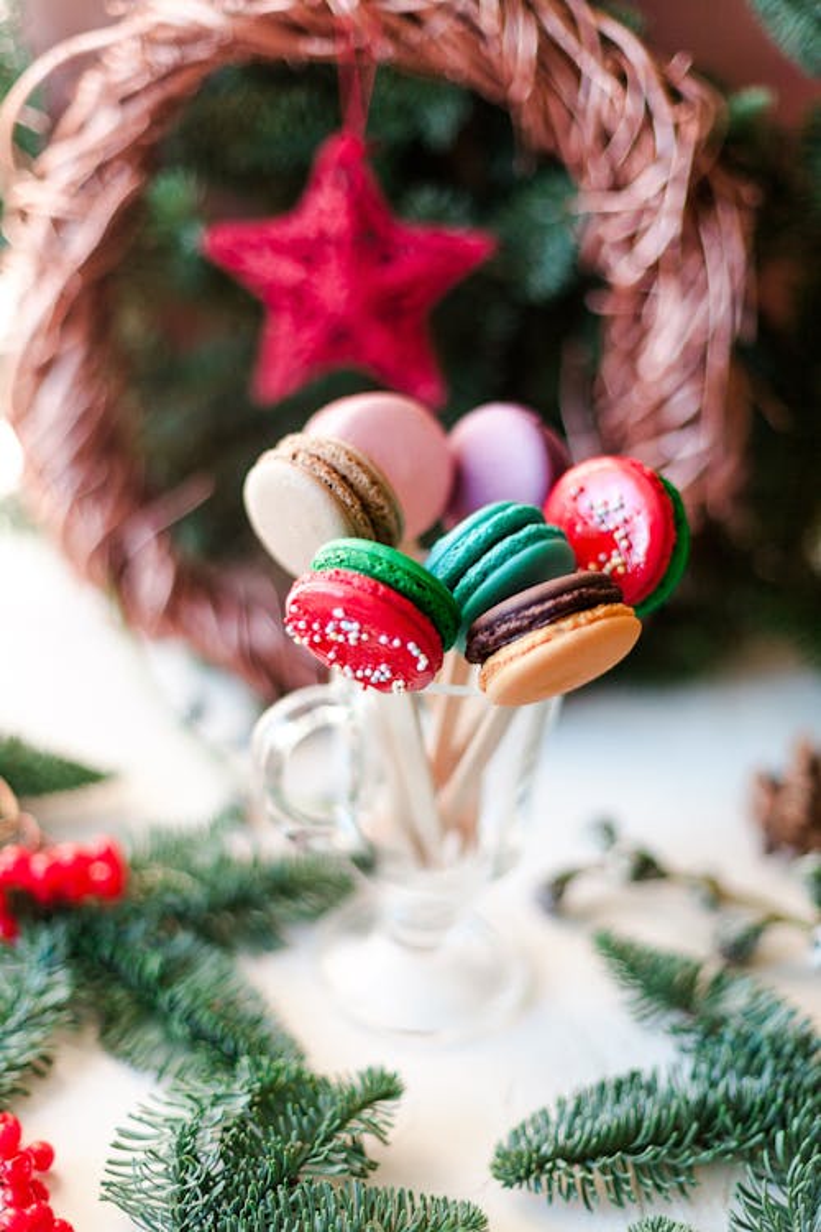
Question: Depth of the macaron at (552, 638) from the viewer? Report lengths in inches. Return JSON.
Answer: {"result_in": 21.4}

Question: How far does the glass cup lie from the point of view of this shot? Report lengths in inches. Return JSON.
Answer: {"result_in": 25.3}

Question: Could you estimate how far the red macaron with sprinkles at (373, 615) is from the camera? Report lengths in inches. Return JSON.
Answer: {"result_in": 21.3}

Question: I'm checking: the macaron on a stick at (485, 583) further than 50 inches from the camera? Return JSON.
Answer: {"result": false}

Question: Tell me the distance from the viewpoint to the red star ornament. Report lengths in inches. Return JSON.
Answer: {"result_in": 29.0}

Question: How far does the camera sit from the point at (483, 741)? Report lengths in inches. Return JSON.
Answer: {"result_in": 24.6}

